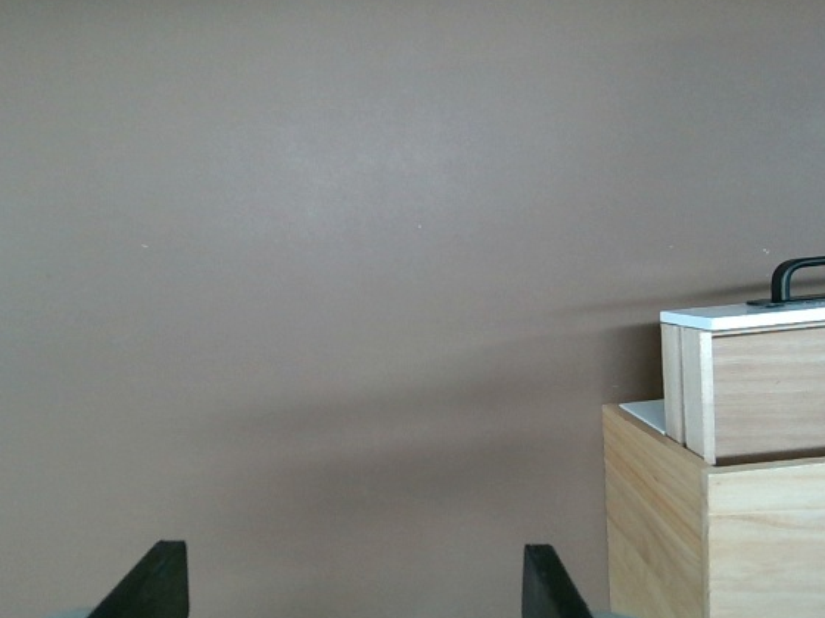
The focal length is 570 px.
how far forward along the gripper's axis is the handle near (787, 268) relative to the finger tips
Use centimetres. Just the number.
27.6
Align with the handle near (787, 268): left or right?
right
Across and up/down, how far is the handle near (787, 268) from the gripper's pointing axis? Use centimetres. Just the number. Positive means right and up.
[30.9, 9.3]
